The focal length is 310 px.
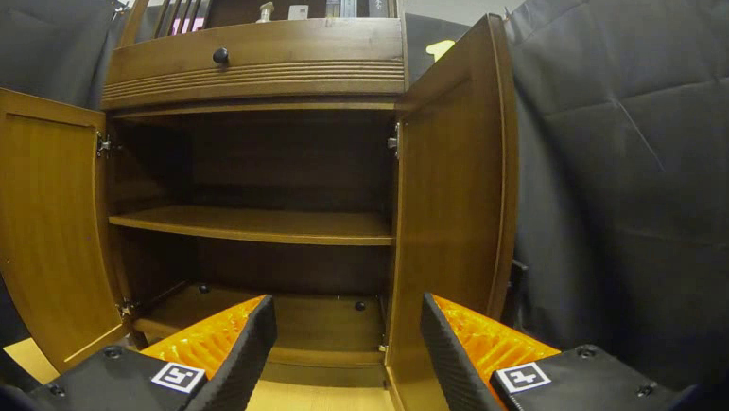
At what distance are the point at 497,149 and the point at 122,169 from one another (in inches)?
25.91

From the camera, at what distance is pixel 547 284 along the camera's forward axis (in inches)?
34.78

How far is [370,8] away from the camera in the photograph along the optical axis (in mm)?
514

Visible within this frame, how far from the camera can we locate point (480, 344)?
0.324 ft

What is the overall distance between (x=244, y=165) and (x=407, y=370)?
2.269ft

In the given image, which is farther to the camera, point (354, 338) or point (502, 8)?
point (502, 8)

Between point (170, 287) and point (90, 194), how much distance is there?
383 mm

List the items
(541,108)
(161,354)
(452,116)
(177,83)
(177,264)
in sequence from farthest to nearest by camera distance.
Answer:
(541,108) > (177,264) > (177,83) > (452,116) > (161,354)

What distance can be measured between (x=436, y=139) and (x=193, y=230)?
1.308 ft

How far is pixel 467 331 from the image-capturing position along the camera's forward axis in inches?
4.35

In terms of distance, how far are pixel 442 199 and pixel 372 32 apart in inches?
13.06

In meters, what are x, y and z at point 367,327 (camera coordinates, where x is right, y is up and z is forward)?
(0.009, -0.315, 0.641)

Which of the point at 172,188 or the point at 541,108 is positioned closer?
the point at 172,188

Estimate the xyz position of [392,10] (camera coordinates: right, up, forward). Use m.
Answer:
(0.058, 0.403, 0.452)

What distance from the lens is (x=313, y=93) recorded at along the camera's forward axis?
1.327 ft

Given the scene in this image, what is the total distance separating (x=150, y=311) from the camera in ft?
1.78

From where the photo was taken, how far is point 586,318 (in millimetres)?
697

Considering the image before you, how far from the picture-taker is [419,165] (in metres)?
0.34

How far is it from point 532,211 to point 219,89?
1.03 m

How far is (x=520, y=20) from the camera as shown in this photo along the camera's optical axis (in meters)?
0.91

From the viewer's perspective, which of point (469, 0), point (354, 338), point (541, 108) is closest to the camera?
point (354, 338)

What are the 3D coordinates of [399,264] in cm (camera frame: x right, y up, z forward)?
(5.2, -10.0, 44.1)

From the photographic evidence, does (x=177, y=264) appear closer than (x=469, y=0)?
Yes
